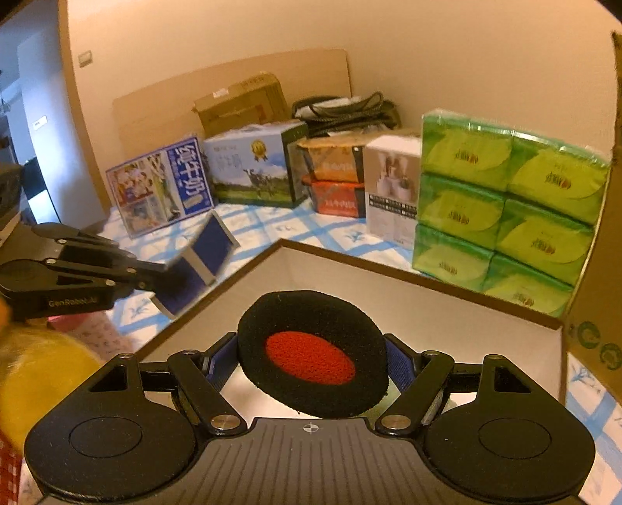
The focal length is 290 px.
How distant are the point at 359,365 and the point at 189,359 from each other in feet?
0.258

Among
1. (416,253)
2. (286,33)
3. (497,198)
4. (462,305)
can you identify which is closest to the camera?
(462,305)

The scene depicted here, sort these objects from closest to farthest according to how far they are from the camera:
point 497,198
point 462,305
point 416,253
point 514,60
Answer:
point 462,305, point 497,198, point 416,253, point 514,60

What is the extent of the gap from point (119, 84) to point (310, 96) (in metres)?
1.079

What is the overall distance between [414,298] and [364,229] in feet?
1.073

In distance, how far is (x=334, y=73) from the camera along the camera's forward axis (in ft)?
4.607

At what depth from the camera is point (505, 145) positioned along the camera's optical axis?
0.272 m

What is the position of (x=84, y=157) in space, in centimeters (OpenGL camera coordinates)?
(-128.2, 62.6, -118.0)

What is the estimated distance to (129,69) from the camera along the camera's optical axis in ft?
3.413

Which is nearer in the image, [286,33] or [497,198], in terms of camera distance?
[497,198]

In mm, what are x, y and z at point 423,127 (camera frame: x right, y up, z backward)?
(156, 194, -349)

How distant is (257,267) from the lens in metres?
0.343

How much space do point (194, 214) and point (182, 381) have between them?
0.795 meters

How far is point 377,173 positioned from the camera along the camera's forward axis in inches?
19.03

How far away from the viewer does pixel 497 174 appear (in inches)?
11.68

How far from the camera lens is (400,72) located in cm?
106.3

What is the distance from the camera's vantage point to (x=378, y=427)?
0.061 metres

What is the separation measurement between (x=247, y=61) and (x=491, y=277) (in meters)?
1.516

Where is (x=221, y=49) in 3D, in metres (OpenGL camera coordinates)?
(-0.478, 1.158, -1.168)

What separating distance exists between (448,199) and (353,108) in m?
1.040

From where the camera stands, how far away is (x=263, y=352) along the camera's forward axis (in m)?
0.137

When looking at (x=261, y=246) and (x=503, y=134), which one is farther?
(x=261, y=246)

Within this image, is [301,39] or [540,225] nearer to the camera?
[540,225]
